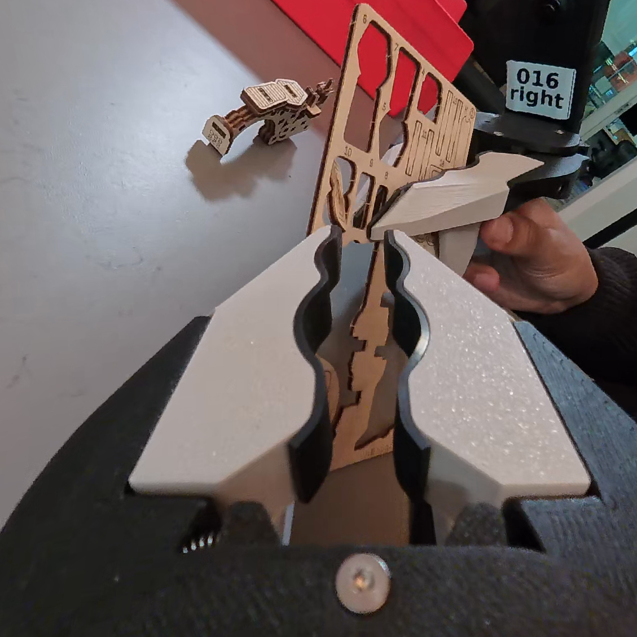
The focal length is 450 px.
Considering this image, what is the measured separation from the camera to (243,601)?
0.175ft

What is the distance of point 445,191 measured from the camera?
0.171m

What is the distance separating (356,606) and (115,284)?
0.150 m

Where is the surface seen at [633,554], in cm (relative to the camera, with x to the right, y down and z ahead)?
(4.0, 2.9, 5.5)

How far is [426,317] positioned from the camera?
0.311 ft

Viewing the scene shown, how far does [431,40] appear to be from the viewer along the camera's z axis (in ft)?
1.211

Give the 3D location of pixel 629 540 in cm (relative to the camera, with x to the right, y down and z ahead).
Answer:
(4.0, 2.8, 5.7)

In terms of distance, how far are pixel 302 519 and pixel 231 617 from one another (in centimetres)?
13.0

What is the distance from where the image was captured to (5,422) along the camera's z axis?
0.137 metres

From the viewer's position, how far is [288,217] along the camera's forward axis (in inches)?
10.05

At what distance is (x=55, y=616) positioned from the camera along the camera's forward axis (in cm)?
5.8

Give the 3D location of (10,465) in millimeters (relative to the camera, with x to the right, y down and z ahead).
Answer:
(-78, 36, 133)

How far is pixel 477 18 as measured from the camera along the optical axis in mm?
2084

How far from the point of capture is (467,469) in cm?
6.7
